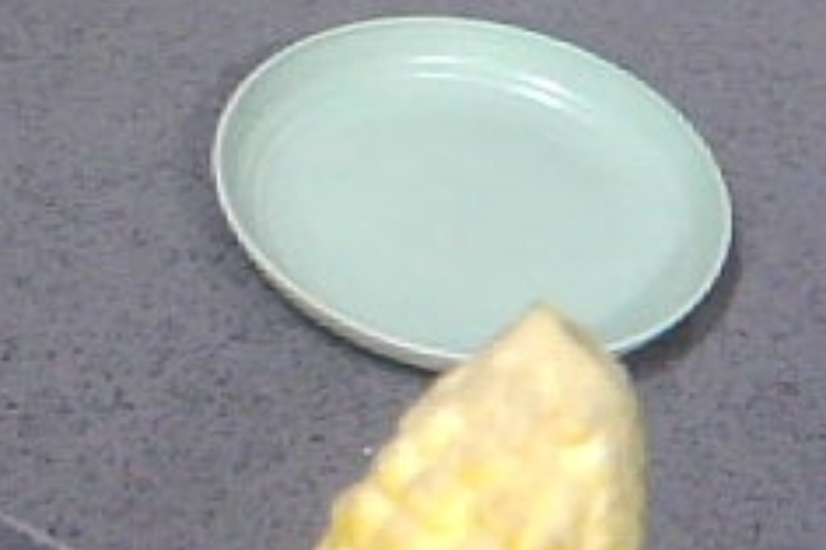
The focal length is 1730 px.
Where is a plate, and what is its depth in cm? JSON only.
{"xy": [428, 176], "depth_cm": 68.2}
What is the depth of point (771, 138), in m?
0.745
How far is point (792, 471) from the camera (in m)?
0.608
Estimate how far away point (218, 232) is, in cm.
65.2
